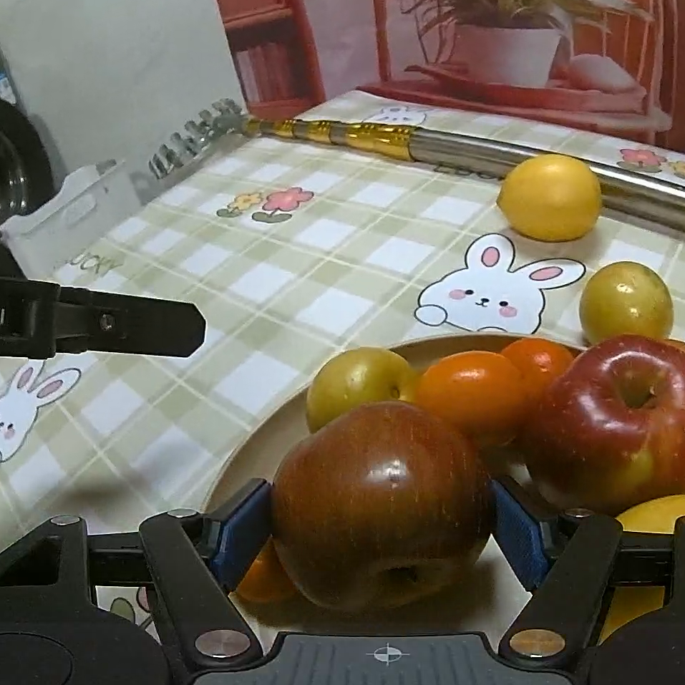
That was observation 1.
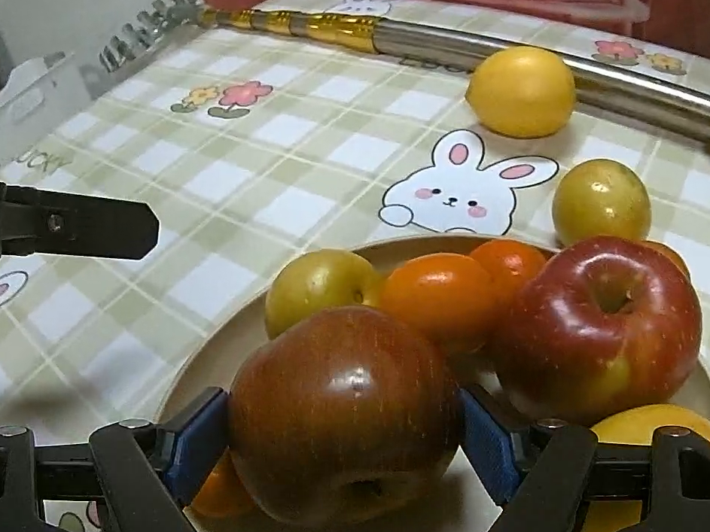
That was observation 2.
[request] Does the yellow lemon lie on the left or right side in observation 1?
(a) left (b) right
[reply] (b)
